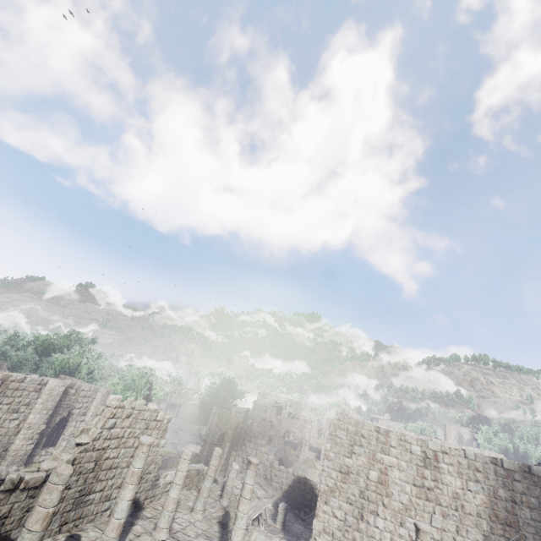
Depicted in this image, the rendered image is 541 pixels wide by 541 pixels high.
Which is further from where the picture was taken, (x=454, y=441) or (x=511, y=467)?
(x=454, y=441)

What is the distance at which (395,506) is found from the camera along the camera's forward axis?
1253 cm

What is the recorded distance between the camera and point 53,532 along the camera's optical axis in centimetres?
1019

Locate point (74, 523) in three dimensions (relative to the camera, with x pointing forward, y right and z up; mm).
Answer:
(10938, -7913, -10237)

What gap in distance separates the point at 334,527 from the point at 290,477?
1084 centimetres

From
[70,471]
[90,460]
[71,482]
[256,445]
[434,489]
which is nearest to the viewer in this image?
[70,471]

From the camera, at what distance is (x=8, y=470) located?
9.02 metres

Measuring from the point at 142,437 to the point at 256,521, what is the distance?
11361mm

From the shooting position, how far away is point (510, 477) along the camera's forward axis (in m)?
12.0

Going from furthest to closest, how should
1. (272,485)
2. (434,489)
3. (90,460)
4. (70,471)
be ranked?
1. (272,485)
2. (434,489)
3. (90,460)
4. (70,471)

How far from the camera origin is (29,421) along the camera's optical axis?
768 inches

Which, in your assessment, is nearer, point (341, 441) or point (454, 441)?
point (341, 441)

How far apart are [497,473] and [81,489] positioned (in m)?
18.0

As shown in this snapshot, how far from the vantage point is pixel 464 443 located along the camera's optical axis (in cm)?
7088

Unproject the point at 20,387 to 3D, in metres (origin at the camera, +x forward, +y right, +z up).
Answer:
(19.03, -17.57, -8.24)

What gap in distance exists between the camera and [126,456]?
43.1ft

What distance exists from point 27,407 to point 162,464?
1439cm

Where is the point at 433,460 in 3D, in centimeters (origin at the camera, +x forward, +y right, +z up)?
(1302, 783, -913)

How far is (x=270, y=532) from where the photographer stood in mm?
15734

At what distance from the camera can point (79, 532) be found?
1083cm

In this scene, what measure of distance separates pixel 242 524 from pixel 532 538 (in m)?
11.9

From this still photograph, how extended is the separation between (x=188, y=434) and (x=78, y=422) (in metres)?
43.0

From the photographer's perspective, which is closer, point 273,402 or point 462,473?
point 462,473
